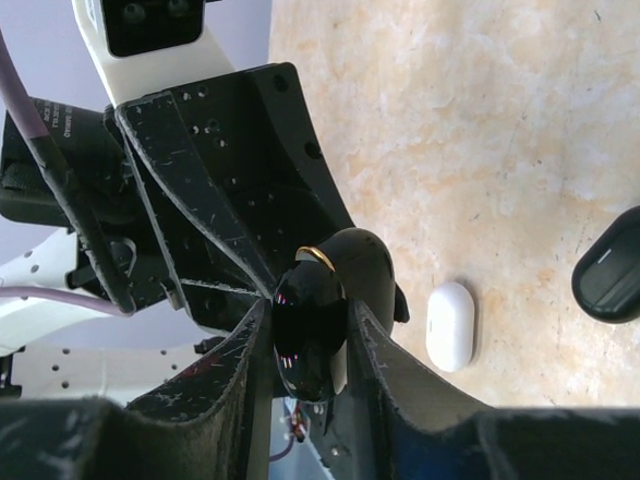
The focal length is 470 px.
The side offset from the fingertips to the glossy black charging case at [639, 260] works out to 15.1 centimeters right.
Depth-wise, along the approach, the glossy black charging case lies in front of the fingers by 5.4 centimeters.
